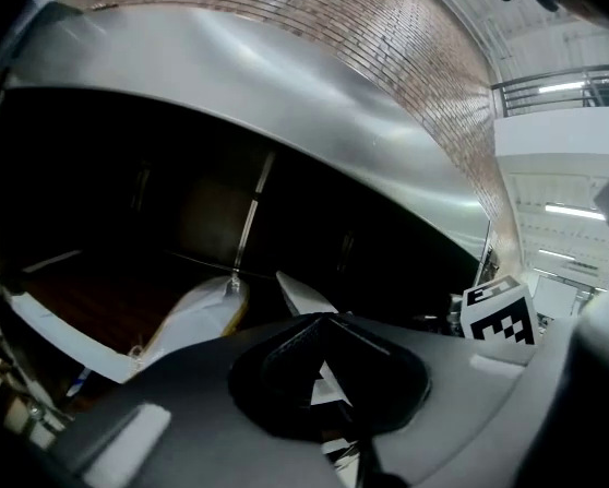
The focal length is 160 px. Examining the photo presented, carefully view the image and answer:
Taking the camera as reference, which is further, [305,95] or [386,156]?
[386,156]

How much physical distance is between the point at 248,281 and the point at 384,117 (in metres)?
0.51

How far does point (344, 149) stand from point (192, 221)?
0.50m

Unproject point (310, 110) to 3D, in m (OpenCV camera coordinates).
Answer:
(0.002, -0.077, 0.079)

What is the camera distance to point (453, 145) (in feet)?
2.74

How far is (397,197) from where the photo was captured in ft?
0.36

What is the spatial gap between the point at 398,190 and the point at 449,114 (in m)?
1.53

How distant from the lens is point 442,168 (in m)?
0.12

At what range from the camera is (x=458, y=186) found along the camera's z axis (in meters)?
0.13

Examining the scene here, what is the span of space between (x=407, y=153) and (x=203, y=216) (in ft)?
1.67

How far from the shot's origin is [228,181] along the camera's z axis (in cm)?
44.4

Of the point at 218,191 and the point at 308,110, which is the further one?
the point at 218,191

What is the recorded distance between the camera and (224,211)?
458 mm

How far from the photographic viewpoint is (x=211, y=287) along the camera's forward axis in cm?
26.5

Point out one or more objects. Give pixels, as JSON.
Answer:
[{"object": "dark shelf", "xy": [114, 294]}]

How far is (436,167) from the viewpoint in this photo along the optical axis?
0.382 ft

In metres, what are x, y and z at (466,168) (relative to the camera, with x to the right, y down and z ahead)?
(1.380, -0.645, 0.944)

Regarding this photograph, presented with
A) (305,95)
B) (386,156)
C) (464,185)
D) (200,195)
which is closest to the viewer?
(305,95)
